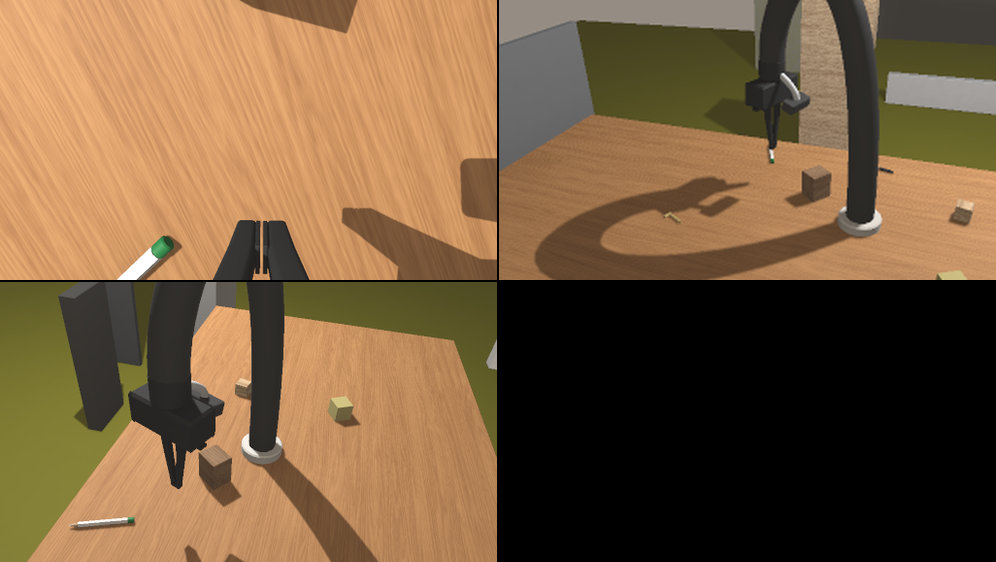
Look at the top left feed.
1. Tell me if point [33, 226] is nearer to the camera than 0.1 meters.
No
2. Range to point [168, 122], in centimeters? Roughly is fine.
22 centimeters
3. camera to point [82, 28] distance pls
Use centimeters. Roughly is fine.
21 centimeters
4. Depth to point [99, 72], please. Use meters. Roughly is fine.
0.21 meters
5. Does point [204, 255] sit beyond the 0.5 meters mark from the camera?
No
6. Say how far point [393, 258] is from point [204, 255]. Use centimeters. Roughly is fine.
12 centimeters
